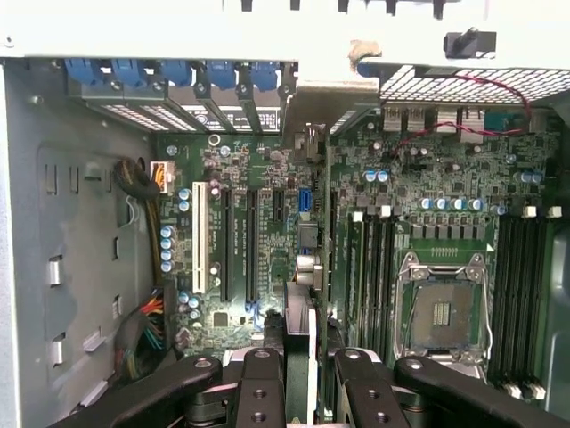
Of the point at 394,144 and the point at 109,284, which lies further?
the point at 394,144

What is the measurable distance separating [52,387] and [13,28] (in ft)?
0.496

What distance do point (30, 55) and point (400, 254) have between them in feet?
0.857

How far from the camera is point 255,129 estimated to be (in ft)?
0.846

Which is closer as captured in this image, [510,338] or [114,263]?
[114,263]

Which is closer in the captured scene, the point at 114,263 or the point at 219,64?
the point at 219,64

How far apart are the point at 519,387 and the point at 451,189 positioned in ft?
0.563

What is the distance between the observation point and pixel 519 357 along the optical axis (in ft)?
0.955

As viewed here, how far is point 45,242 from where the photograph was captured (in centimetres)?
15.6

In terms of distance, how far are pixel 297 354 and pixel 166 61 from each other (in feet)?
0.432

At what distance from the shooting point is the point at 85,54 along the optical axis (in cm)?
12.6

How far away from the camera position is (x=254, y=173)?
279 mm

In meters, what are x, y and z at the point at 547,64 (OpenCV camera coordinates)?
(0.097, -0.056, 0.128)

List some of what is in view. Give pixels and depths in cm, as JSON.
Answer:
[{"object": "CPU socket", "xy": [443, 312], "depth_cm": 28.8}, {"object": "green motherboard", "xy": [444, 174], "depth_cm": 28.0}, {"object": "gpu", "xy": [301, 343], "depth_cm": 12.2}]

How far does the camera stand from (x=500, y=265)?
0.282m

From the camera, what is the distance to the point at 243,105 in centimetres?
18.1

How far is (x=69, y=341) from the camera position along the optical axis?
0.571 ft

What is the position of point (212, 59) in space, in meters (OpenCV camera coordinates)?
(-0.027, -0.059, 0.129)
